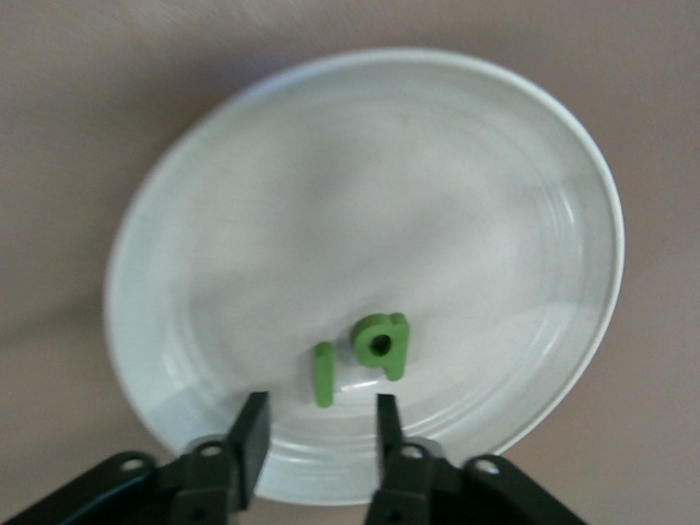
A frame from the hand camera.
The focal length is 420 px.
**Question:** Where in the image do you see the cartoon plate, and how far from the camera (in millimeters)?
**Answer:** Not in this picture

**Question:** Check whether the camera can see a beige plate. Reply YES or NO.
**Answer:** YES

